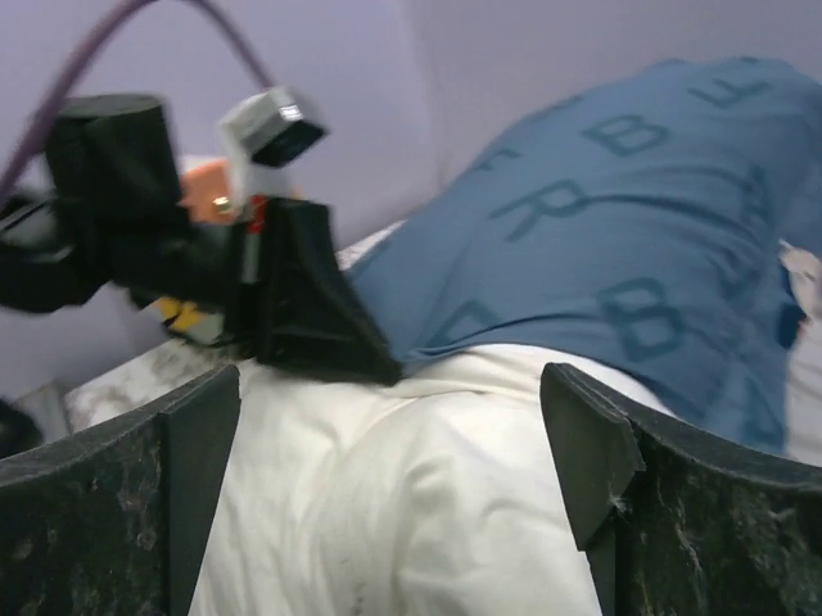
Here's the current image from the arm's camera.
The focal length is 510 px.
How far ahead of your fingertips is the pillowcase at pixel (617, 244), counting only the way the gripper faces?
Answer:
That'd be 14.0cm.
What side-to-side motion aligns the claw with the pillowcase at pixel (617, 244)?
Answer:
About 13.1cm right, I think.
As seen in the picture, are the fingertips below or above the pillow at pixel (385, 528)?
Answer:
In the picture, the fingertips are above the pillow at pixel (385, 528).
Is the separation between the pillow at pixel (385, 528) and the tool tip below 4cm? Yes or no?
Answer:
no
